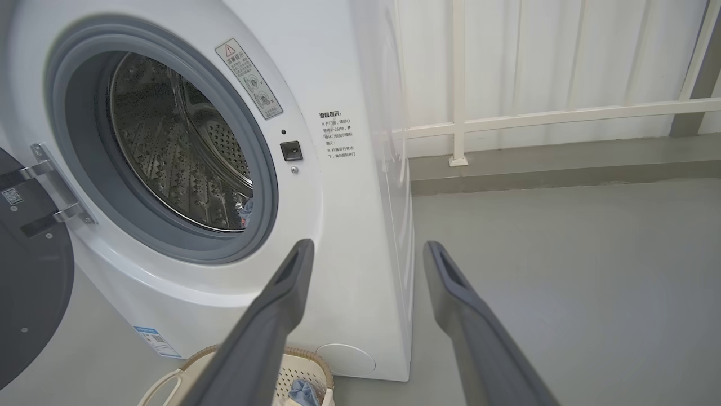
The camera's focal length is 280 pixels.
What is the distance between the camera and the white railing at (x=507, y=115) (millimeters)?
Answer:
920 mm.
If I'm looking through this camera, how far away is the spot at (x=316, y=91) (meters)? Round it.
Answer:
0.25 m.
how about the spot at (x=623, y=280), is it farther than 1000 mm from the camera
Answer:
No.
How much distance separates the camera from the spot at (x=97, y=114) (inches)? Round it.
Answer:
15 in.
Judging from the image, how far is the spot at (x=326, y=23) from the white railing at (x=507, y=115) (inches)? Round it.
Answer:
35 in.
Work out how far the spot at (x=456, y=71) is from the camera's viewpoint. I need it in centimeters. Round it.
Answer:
85 cm.
